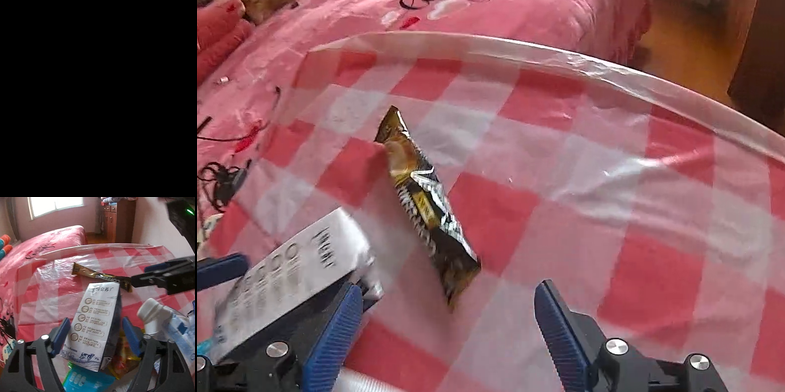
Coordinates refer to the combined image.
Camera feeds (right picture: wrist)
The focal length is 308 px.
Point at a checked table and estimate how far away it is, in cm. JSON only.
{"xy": [673, 237], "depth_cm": 14.5}
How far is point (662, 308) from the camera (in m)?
0.130
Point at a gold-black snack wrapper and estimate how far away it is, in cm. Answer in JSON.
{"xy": [429, 208], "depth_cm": 17.7}
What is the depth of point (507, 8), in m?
0.497
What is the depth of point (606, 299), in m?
0.143
